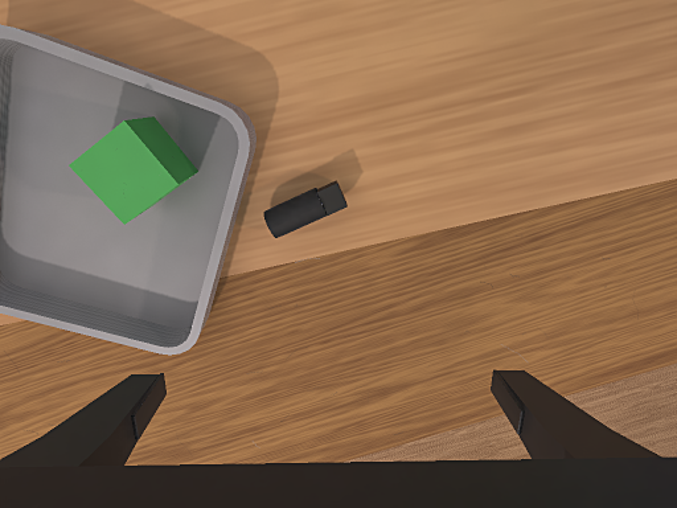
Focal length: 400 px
The depth of the cube seen at (134,167) is 19.6 cm.
Pixel (315,54) has a depth from the camera of 21.8 cm.
The segment joining the plug seen at (304,209) and the tray seen at (73,230) has a length of 14.3 cm.
